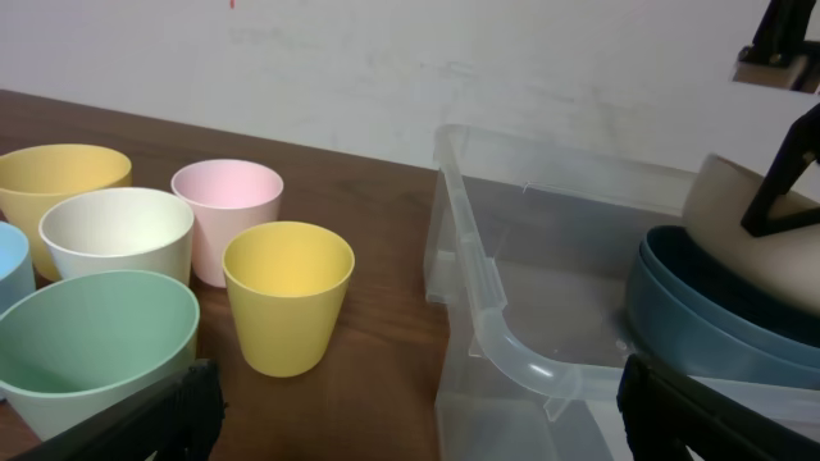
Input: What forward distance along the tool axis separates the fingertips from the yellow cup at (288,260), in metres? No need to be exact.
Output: About 0.18 m.
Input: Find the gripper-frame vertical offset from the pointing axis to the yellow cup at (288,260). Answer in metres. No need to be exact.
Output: Down: 0.07 m.
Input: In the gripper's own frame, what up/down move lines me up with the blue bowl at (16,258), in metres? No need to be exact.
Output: Down: 0.03 m.
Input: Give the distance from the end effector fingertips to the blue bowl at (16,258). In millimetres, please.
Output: About 237 mm.
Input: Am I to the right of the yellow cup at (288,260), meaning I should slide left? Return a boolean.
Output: True
